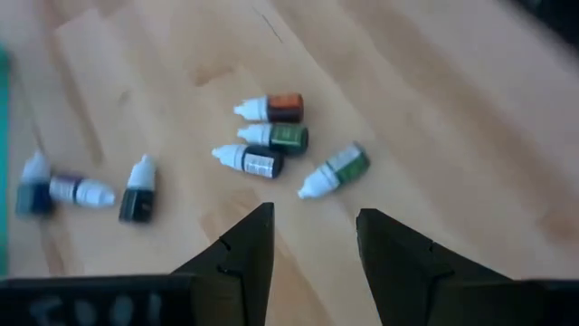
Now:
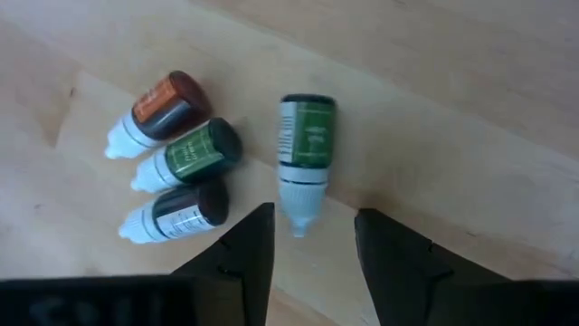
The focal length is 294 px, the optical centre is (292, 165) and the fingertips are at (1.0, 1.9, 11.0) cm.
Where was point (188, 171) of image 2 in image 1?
[278, 143]
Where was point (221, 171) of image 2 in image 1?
[290, 152]
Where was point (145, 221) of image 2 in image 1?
[237, 152]
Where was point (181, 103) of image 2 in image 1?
[296, 111]
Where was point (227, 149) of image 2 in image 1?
[303, 144]
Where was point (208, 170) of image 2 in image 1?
[288, 148]
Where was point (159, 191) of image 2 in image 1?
[253, 143]
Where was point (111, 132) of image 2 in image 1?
[248, 101]
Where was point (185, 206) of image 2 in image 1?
[266, 156]
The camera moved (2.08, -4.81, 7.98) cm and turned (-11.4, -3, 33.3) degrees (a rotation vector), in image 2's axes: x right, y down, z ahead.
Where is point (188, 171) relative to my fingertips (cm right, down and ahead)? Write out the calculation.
Match in image 1: (278, 143)
Lens distortion: small
With the camera's turn undone = (278, 143) rotated by (11.4, 3, -33.3) degrees = (265, 93)
Shift in y = 93 - 171 = -78 px
Pixels from centre = 93 - 165 = -72 px
Depth = (focal length * move down - pixels from centre * move ahead) / shift = (294 * (-4.81) - (-72) * 7.98) / (-78) = (-1414.14 - (-574.56)) / (-78) = -839.58 / (-78) = 10.8 cm
Right of the camera = (x - centre x) * depth / focal length = (188 - 292) * 10.8 / 294 = -3.8 cm
Down from the camera = (y - centre y) * depth / focal length = (171 - 165) * 10.8 / 294 = 0.2 cm
From the fingertips = (right, down, depth) - fingertips = (-3.8, 0.2, 10.8) - (1.0, 1.9, 11.0) = (-4.8, -1.7, -0.2) cm
Between the fingers? maybe
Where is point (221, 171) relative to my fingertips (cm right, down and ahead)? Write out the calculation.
Match in image 1: (290, 152)
Lens distortion: small
With the camera's turn undone = (290, 152) rotated by (11.4, 3, -33.3) degrees = (281, 94)
Shift in y = 94 - 171 = -77 px
Pixels from centre = 94 - 165 = -71 px
Depth = (focal length * move down - pixels from centre * move ahead) / shift = (294 * (-4.81) - (-71) * 7.98) / (-77) = (-1414.14 - (-566.58)) / (-77) = -847.56 / (-77) = 11.0 cm
Right of the camera = (x - centre x) * depth / focal length = (221 - 292) * 11.0 / 294 = -2.7 cm
Down from the camera = (y - centre y) * depth / focal length = (171 - 165) * 11.0 / 294 = 0.2 cm
From the fingertips = (right, down, depth) - fingertips = (-2.7, 0.2, 11.0) - (1.0, 1.9, 11.0) = (-3.7, -1.7, 0.0) cm
Between the fingers? maybe
